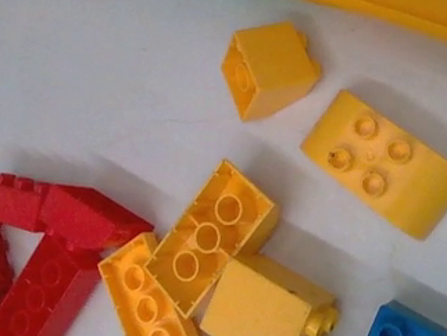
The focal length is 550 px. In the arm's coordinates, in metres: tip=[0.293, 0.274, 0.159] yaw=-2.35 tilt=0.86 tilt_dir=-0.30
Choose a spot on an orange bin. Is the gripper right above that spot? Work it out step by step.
Orange bin: pixel (425, 0)
Spot straight below the gripper: (393, 267)
Offset right in the picture ≈ 0.027 m
Offset up in the picture ≈ 0.092 m
Picture right, in the arm's axes = (cos(yaw), sin(yaw)) = (cos(-2.35), sin(-2.35)) = (-0.703, -0.711)
Picture up, in the arm's axes = (-sin(yaw), cos(yaw)) = (0.711, -0.703)
Move = offset right × picture right + offset up × picture up = 0.027 × (-0.703, -0.711) + 0.092 × (0.711, -0.703) = (0.046, -0.084) m
New position = tip + move = (0.293, 0.274) + (0.046, -0.084) = (0.339, 0.190) m
Distance to move = √(0.046² + (-0.084)²) = 0.096 m
Lined up (within 0.02 m)? 0.096 ≥ 0.02, so no
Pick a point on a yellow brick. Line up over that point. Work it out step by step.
Yellow brick: pixel (383, 162)
Spot straight below the gripper: (393, 267)
Offset right in the picture ≈ 0.003 m
Offset up in the picture ≈ 0.040 m
Picture right, in the arm's axes = (cos(yaw), sin(yaw)) = (cos(-2.35), sin(-2.35)) = (-0.703, -0.711)
Picture up, in the arm's axes = (-sin(yaw), cos(yaw)) = (0.711, -0.703)
Move = offset right × picture right + offset up × picture up = 0.003 × (-0.703, -0.711) + 0.040 × (0.711, -0.703) = (0.026, -0.030) m
New position = tip + move = (0.293, 0.274) + (0.026, -0.030) = (0.319, 0.244) m
Distance to move = √(0.026² + (-0.030)²) = 0.040 m
Already lined up (within 0.02 m)? 0.040 ≥ 0.02, so no
